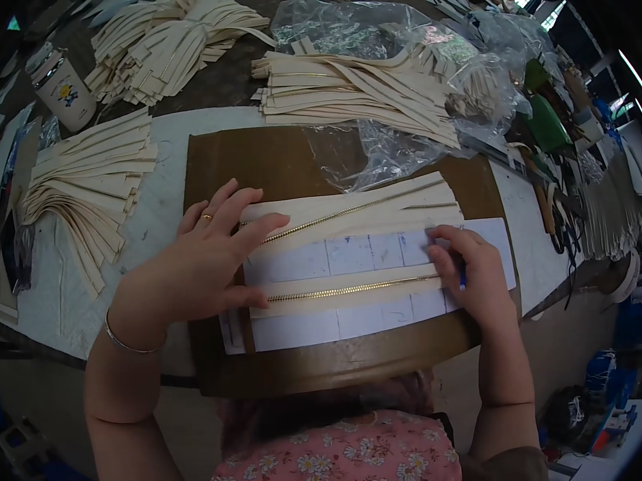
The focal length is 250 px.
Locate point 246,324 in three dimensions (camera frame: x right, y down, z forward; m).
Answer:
(-0.074, 0.083, 0.226)

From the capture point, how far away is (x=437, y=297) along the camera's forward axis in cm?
26.8

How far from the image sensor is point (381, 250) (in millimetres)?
269

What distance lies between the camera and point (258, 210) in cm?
25.2

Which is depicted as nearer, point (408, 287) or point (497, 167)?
point (408, 287)

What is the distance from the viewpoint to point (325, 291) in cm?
24.8

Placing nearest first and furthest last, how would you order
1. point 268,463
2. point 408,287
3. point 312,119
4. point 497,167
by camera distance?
point 268,463 → point 408,287 → point 312,119 → point 497,167

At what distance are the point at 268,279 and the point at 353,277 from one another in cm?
8.9

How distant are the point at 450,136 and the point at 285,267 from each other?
31.1 centimetres

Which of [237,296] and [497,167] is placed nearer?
[237,296]

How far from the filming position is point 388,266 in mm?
266

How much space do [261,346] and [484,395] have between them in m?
0.338

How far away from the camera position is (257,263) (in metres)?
0.241

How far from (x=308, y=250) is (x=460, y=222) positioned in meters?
0.209

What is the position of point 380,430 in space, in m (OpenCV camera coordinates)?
(0.065, 0.202, 0.200)

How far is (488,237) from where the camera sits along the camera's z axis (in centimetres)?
30.0

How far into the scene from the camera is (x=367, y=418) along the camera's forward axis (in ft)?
0.759

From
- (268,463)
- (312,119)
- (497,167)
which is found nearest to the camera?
(268,463)

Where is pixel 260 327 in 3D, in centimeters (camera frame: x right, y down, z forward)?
(-6.0, 8.6, 22.9)

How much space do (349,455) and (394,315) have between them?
15.8 cm

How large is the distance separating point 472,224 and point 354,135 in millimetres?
203

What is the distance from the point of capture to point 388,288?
0.853 feet
